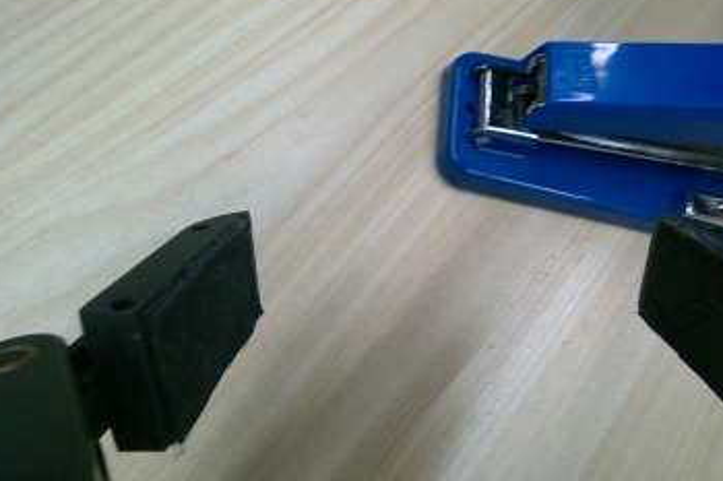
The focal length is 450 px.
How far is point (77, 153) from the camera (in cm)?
12.7
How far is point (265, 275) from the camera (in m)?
0.129
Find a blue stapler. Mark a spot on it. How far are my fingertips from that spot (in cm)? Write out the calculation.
Where the fingertips would meet: pixel (461, 241), depth ≈ 11.2 cm
Blue stapler: pixel (622, 135), depth ≈ 13.6 cm
Ahead = object depth − fingertip depth = 13.6 − 11.2 = 2.4 cm
Right of the fingertips ≈ 5.1 cm
Down from the fingertips ≈ -3.2 cm
Straight-line distance = √(ahead² + right² + down²) = √(2.4² + 5.1² + (-3.2)²) = 6.5 cm
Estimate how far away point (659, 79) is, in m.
0.128
